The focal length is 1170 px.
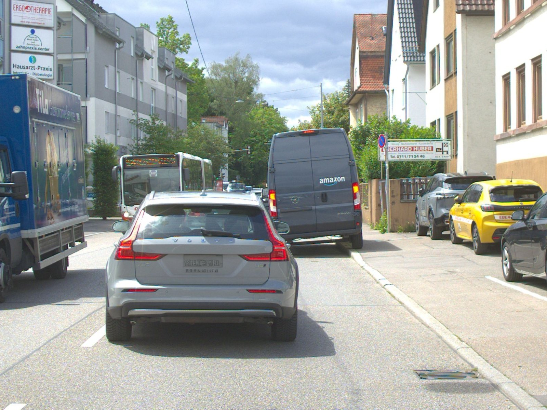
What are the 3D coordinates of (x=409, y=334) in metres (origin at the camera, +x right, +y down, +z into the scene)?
(1.45, 1.37, 12.48)

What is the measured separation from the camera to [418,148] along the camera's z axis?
3975 centimetres

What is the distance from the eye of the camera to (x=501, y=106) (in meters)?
39.2

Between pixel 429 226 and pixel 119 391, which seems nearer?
pixel 119 391

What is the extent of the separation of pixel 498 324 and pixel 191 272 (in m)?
4.17

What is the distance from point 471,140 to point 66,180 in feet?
75.3

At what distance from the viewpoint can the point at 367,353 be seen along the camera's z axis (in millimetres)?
10958

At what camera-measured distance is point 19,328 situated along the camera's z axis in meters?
12.7

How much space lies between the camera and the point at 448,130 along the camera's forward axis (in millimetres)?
45224

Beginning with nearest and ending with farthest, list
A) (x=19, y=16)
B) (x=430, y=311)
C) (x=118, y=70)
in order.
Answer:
(x=430, y=311)
(x=19, y=16)
(x=118, y=70)

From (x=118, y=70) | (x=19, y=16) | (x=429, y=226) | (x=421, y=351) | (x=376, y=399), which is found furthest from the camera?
(x=118, y=70)

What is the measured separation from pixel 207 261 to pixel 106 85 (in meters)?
62.2

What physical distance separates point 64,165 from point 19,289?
3456 mm

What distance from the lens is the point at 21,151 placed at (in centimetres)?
1696

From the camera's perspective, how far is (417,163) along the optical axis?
41.0 metres

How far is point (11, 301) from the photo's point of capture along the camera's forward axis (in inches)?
616

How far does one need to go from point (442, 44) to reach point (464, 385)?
126ft

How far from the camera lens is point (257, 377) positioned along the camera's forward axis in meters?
9.61

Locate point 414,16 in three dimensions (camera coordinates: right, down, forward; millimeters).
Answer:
(6814, -9045, 56626)

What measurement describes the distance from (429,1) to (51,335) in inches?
1871

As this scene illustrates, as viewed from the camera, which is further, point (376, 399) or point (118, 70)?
point (118, 70)

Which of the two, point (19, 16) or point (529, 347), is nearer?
point (529, 347)

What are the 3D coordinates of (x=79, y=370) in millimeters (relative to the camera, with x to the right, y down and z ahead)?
(-1620, 1374, 9766)
